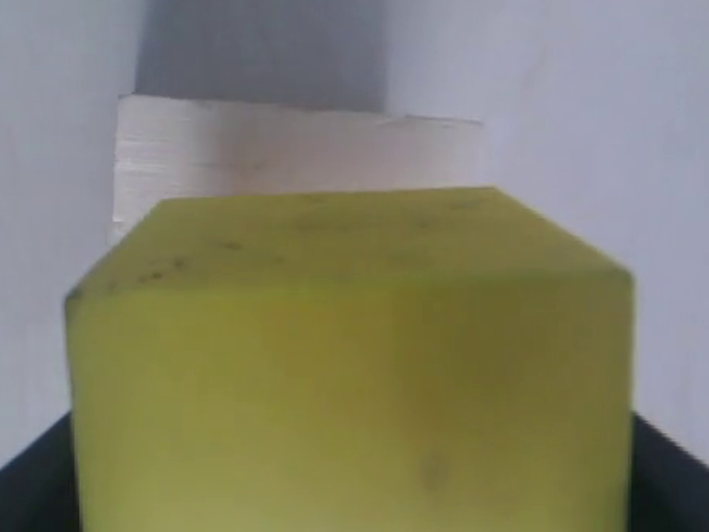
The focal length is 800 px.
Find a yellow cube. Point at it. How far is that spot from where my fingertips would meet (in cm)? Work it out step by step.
Where the fingertips would meet: at (345, 439), depth ≈ 12.0 cm
Yellow cube: at (355, 408), depth ≈ 7.7 cm
Forward = object depth − fingertip depth = 7.7 − 12.0 = -4.3 cm
Right of the fingertips ≈ 0.0 cm
Down from the fingertips ≈ -1.5 cm
Straight-line distance = √(forward² + right² + down²) = √((-4.3)² + 0.0² + (-1.5)²) = 4.6 cm
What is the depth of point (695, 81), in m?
0.283
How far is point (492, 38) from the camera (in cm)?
26.5
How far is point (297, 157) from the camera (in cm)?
17.4
